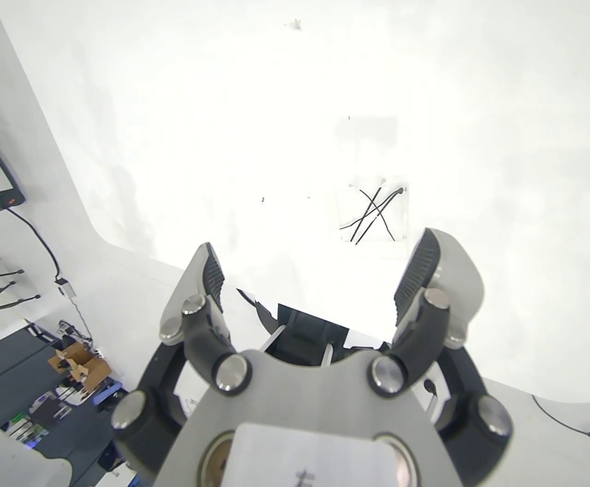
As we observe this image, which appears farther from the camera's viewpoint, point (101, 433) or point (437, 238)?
point (101, 433)

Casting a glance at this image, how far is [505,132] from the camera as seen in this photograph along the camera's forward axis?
0.651 feet

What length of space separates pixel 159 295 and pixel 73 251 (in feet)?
3.47

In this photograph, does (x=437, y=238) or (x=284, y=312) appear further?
(x=284, y=312)

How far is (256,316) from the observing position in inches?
61.87

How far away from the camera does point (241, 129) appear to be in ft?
0.93

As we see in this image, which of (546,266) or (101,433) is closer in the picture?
(546,266)

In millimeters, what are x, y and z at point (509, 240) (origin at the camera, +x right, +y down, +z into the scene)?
(226, 15, 237)

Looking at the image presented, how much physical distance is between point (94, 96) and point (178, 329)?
0.48m

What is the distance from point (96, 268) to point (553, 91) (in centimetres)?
308.5

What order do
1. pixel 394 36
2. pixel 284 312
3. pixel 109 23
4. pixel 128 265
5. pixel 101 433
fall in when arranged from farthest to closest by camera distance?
pixel 101 433, pixel 128 265, pixel 284 312, pixel 109 23, pixel 394 36

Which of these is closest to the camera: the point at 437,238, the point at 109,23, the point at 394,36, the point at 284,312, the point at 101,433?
the point at 437,238

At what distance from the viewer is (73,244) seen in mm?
2019

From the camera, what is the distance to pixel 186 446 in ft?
0.15

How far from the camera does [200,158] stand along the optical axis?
32.5cm

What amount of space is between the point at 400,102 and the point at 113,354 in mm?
4494

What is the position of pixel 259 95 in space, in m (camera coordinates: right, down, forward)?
(-0.066, -0.166, 0.256)

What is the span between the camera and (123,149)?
36.8 cm

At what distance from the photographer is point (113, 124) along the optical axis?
0.35 m

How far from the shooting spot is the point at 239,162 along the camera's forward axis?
1.002 feet

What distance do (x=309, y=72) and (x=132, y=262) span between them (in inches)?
91.31

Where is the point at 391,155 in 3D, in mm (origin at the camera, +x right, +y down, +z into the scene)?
(92, -84, 238)

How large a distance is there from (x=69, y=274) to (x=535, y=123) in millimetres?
3685
